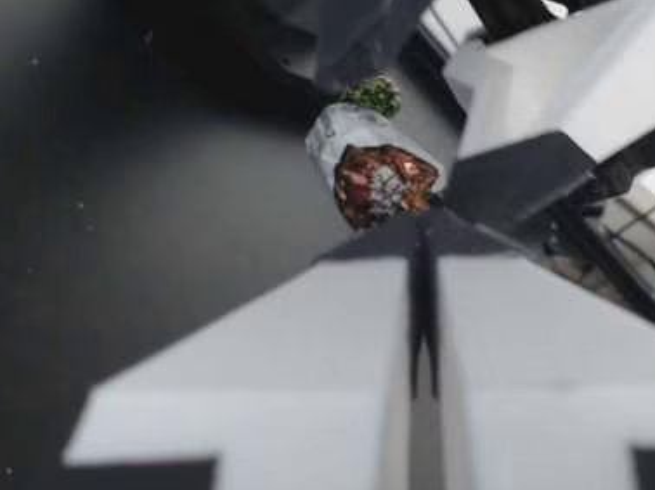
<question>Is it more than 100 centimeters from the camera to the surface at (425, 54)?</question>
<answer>no</answer>
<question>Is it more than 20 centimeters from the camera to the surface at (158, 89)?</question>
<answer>yes</answer>
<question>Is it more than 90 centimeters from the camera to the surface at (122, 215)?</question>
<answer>no</answer>
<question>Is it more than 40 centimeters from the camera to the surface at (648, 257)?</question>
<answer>yes</answer>
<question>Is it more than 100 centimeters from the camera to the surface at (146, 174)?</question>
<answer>no</answer>
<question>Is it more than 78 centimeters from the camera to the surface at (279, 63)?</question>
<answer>no</answer>
